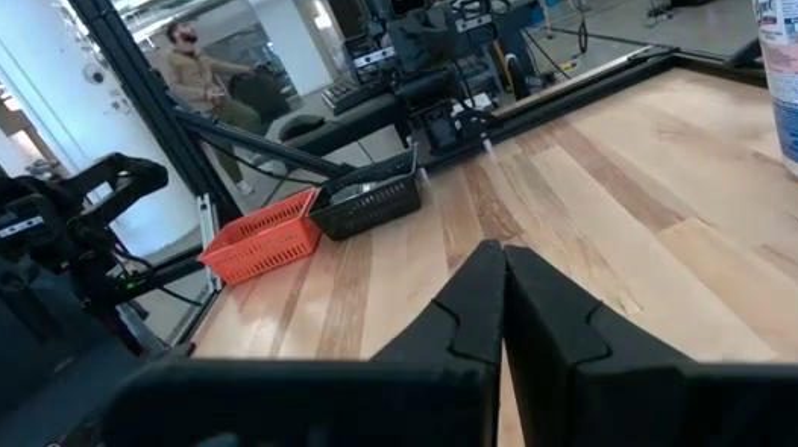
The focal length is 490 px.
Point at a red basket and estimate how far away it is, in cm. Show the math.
Location: (270, 237)
Edge pixels: (207, 265), (310, 221)
Size in the image = sqrt((310 - 207)^2 + (265 - 221)^2) = 112 px
Real size ≈ 14.7 cm
Depth = focal length * real size / size in the image = 490 * 14.7 / 112 = 64.3 cm
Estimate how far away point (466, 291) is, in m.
0.078
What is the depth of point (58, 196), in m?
0.713
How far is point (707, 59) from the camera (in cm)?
68.0
